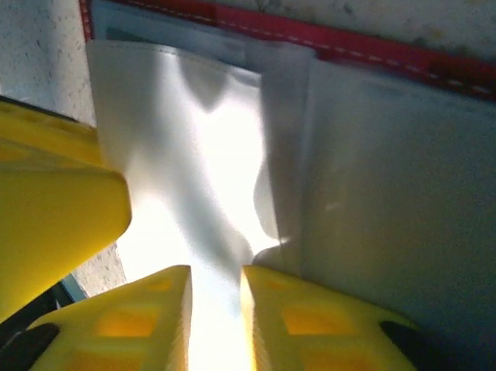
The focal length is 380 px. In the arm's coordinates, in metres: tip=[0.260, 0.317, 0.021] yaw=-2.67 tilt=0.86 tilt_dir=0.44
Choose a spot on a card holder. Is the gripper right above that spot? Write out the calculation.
Card holder: pixel (383, 46)
Going straight down, the gripper lands at: (235, 271)
Error right in the picture ≈ 0.027 m
Error up in the picture ≈ 0.060 m
Picture right, in the arm's axes = (cos(yaw), sin(yaw)) = (cos(-2.67), sin(-2.67)) = (-0.891, -0.454)
Picture up, in the arm's axes = (-sin(yaw), cos(yaw)) = (0.454, -0.891)
Move = error right × picture right + error up × picture up = 0.027 × (-0.891, -0.454) + 0.060 × (0.454, -0.891) = (0.003, -0.066) m
Goal = tip + move = (0.260, 0.317) + (0.003, -0.066) = (0.263, 0.251) m
Length of the move = √(0.003² + (-0.066)²) = 0.066 m
Lined up (within 0.02 m)? 0.066 ≥ 0.02, so no
